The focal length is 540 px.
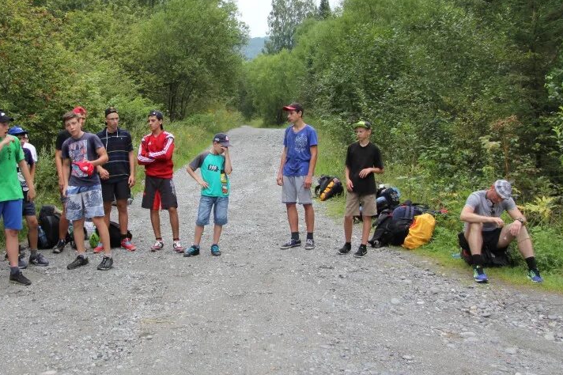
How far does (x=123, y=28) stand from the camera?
31.7 m

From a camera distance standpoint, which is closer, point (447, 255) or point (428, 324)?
point (428, 324)

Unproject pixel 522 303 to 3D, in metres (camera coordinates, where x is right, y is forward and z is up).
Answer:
(2.57, 6.14, -1.24)

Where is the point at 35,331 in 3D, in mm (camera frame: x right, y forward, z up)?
(-2194, 4713, -1291)

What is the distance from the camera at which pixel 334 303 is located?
19.0 ft

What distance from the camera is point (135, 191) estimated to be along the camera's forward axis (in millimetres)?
13362

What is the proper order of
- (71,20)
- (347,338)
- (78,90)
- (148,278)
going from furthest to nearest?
(71,20) > (78,90) > (148,278) > (347,338)

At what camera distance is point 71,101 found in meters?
12.9

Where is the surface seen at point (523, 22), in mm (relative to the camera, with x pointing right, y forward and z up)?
(4516, 10446, 3099)

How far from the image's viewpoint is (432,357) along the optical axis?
181 inches

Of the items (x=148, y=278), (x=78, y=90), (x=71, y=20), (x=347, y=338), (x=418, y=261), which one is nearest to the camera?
(x=347, y=338)

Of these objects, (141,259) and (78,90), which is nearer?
(141,259)

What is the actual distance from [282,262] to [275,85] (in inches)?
2532

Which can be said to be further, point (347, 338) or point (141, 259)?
point (141, 259)

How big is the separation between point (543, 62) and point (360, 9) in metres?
29.7

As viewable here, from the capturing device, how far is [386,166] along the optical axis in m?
13.1

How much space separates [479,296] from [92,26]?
3033cm

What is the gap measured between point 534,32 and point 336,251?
5.92m

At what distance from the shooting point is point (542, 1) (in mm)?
10363

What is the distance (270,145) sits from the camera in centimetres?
2682

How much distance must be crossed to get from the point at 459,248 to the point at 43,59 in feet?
29.3

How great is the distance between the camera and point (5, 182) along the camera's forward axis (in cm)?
604

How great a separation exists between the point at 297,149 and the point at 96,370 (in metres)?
4.59
